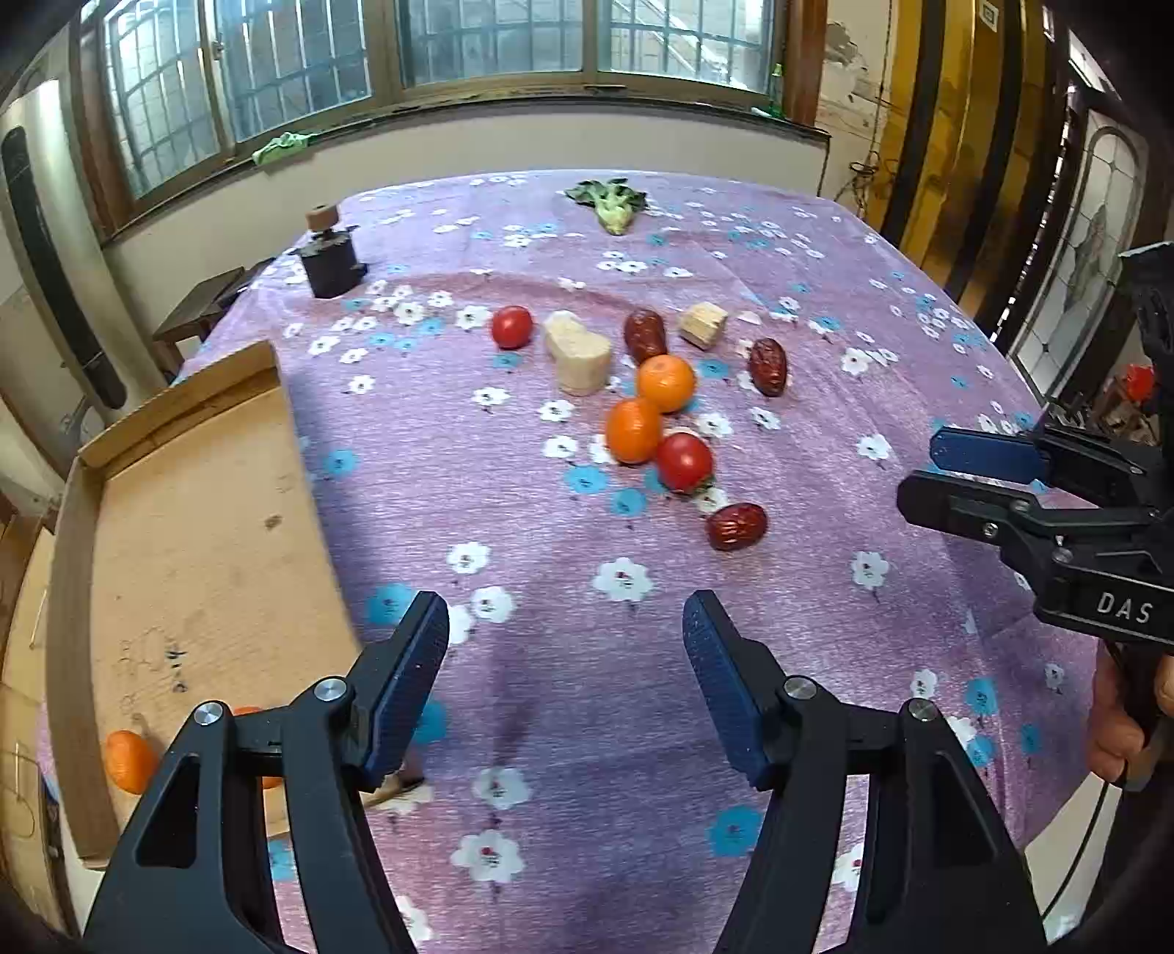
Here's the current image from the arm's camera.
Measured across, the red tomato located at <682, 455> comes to 1.1in.
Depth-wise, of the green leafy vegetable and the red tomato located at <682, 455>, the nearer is the red tomato.
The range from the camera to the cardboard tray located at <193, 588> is 7.1in.
